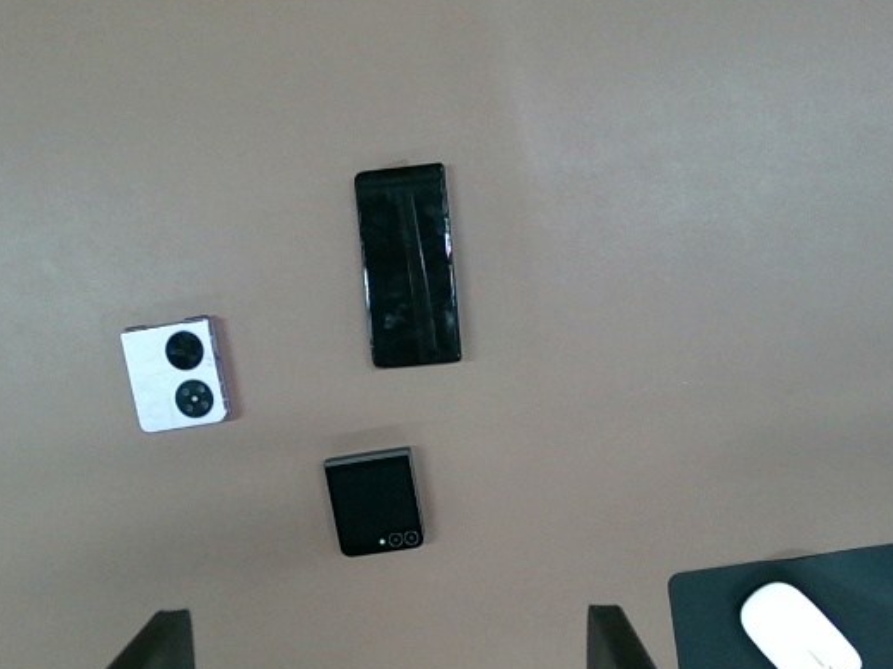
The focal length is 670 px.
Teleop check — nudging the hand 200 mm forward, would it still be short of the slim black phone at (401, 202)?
yep

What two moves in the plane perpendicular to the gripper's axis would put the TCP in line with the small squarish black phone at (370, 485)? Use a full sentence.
It's 43 mm to the left and 67 mm down in the gripper's frame.

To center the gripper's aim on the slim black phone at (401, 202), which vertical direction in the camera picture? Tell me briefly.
The answer is up.

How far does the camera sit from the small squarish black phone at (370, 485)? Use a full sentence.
The camera is 545 mm from the small squarish black phone at (370, 485).

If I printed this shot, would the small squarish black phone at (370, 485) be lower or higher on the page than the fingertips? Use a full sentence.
In the shot, the small squarish black phone at (370, 485) appears higher than the fingertips.

